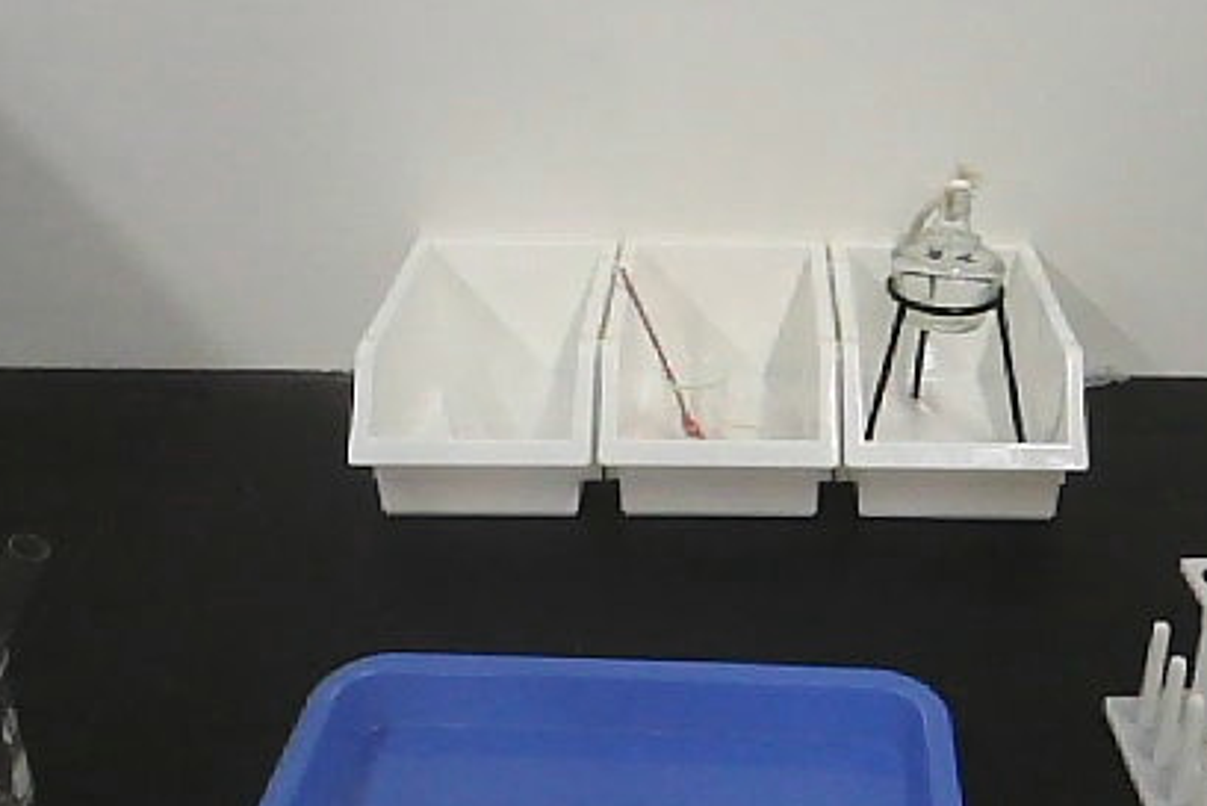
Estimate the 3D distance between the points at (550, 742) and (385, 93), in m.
0.512
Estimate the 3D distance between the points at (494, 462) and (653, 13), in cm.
34.4
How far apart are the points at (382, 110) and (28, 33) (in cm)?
26.1
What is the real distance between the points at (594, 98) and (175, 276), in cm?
36.2
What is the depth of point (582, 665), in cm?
77.7
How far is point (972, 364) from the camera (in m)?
1.126
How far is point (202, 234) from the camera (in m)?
1.113
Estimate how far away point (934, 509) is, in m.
0.950
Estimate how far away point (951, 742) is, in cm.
72.9
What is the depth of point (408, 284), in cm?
108.1
